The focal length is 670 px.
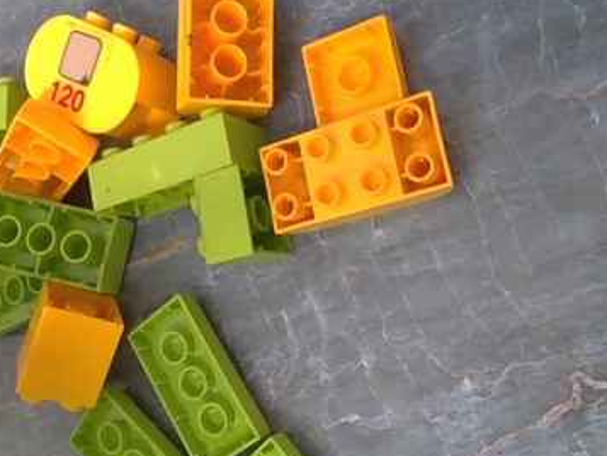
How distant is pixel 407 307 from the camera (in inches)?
9.15

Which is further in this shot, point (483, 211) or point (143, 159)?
point (143, 159)

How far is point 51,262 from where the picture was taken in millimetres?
272

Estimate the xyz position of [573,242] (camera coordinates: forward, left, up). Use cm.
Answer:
(21.1, -8.4, -0.5)

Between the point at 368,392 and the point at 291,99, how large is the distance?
112 mm

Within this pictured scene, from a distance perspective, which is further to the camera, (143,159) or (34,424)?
(34,424)

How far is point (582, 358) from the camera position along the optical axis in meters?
0.208

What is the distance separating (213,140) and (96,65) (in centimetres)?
6.4

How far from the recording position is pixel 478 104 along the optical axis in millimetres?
226

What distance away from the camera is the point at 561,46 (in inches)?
8.52

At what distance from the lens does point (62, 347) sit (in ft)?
0.826

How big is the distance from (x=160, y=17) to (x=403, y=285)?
154mm

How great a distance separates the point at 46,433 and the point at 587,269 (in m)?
0.242

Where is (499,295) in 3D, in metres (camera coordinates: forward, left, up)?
(0.220, -0.064, -0.022)

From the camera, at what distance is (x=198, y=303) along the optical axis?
26.9 centimetres

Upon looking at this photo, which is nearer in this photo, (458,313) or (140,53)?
(458,313)

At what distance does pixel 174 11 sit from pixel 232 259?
0.120 metres

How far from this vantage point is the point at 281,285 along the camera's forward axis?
253mm

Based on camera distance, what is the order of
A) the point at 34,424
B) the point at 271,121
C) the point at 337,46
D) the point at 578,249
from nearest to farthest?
the point at 578,249
the point at 337,46
the point at 271,121
the point at 34,424

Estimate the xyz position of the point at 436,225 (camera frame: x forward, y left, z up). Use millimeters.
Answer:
(230, -45, 1)

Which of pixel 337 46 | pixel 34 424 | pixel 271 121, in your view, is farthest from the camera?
pixel 34 424

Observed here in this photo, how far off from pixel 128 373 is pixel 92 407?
2.0 centimetres

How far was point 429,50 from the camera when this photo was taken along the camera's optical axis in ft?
0.769
